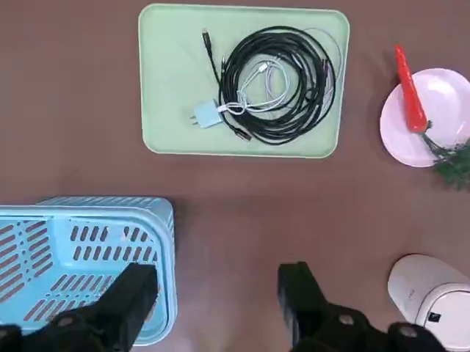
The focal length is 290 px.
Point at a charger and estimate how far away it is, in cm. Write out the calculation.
Pixel: (207, 114)
Edge pixels: (195, 119), (224, 107)
Span in the image = sqrt((224 - 195)**2 + (119 - 107)**2) = 31 px
Physical span ~ 6.1 cm
Distance from the camera = focal length * physical span / span in the image = 290 * 6.1 / 31 = 57.1 cm
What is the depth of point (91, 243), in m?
0.607
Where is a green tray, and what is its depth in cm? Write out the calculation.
Pixel: (170, 80)
Edge pixels: (140, 78), (344, 84)
Span in the image = sqrt((344 - 140)**2 + (84 - 78)**2) = 204 px
Physical span ~ 37.9 cm
Distance from the camera = focal length * physical span / span in the image = 290 * 37.9 / 204 = 53.9 cm
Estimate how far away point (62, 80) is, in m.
0.530
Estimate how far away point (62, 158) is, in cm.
56.5
